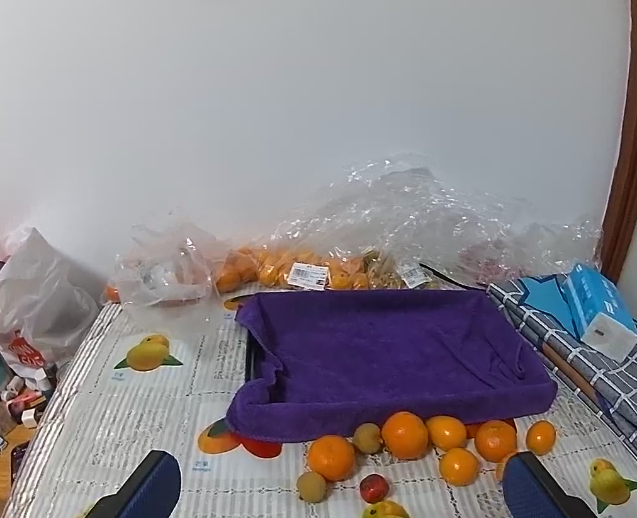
Pixel (246, 183) — depth? Tell me briefly.
Answer: Depth: 0.634 m.
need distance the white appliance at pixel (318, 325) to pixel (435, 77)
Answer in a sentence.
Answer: I can't tell, because I don't see any white appliance.
Work out how far pixel (201, 441) is from the camera's viewpoint. Tell me briefly.
Answer: Close to 0.328 m.
